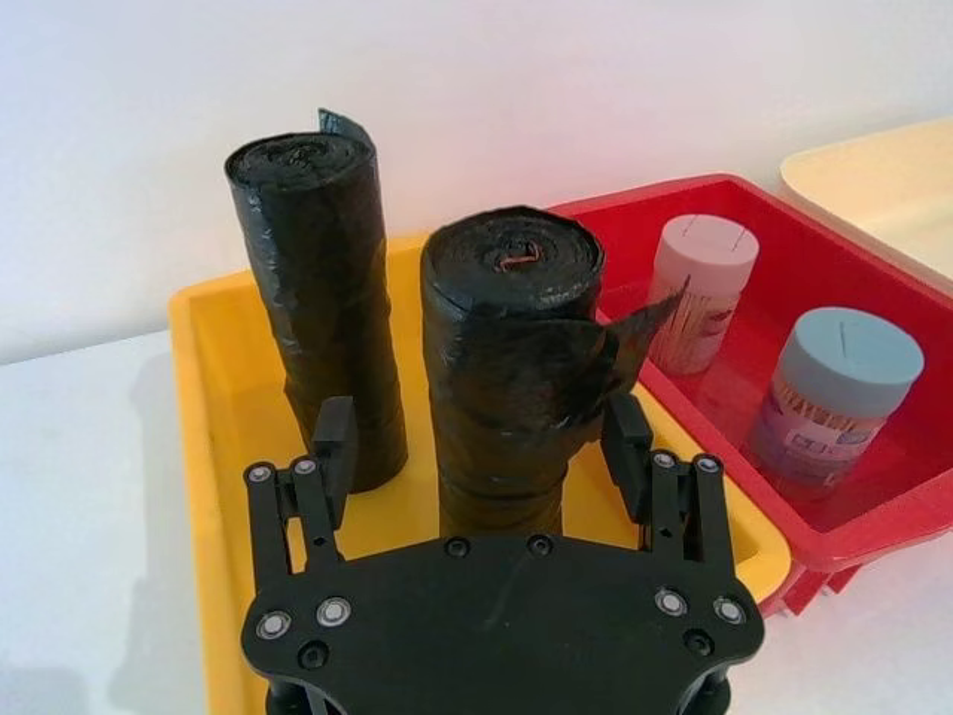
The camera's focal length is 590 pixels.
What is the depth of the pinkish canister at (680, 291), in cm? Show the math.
Real span ≈ 4.7 cm
Endpoints: (650, 282), (736, 308)
Apparent span = √((736 - 650)² + (308 - 282)²) = 90 px
Depth = focal length · real span / apparent span = 590 · 4.7 / 90 = 30.8 cm
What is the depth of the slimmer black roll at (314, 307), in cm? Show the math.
Real span ≈ 4.4 cm
Endpoints: (269, 320), (386, 289)
Apparent span = √((386 - 269)² + (320 - 289)²) = 121 px
Depth = focal length · real span / apparent span = 590 · 4.4 / 121 = 21.5 cm
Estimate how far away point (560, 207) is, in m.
0.365
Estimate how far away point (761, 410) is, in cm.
28.1
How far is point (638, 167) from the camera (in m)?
0.466
